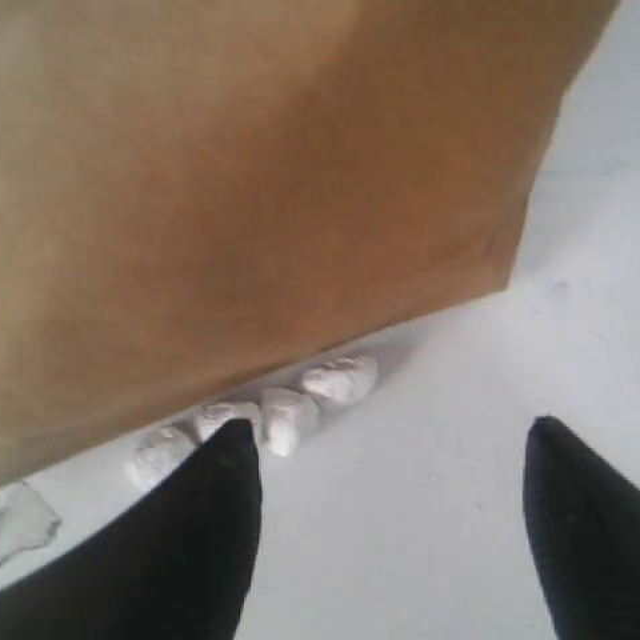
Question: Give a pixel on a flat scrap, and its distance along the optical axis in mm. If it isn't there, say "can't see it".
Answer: 12,520, 212 mm

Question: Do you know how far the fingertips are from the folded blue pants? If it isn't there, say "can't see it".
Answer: can't see it

